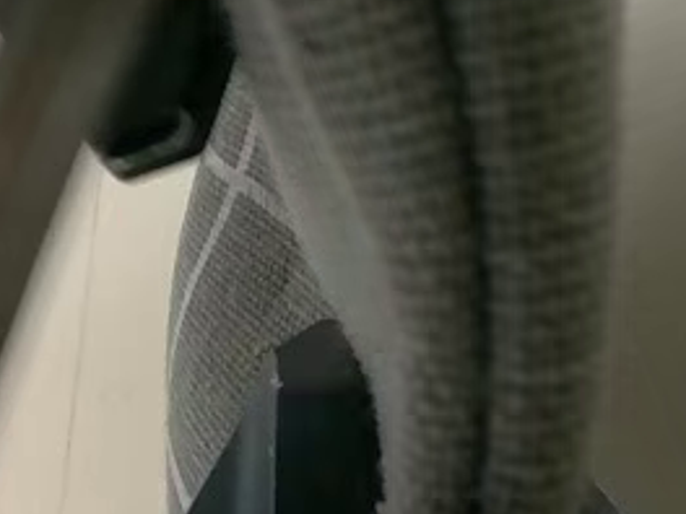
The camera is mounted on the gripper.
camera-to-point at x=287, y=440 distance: 3 inches.
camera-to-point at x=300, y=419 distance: 3 inches.
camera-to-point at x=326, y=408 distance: 3 inches.
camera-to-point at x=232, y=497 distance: 3 inches.
